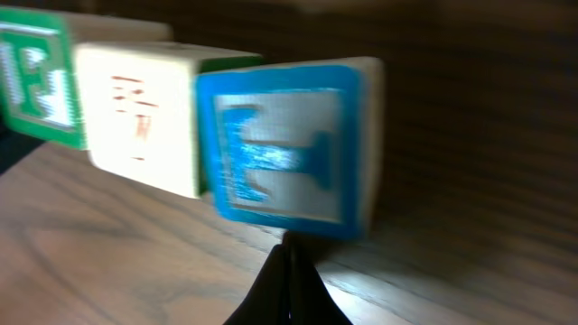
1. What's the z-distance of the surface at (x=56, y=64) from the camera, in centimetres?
roughly 6.3cm
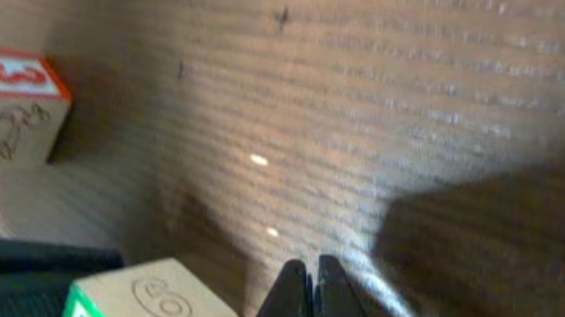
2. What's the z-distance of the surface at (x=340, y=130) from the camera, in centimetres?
roughly 11.4cm
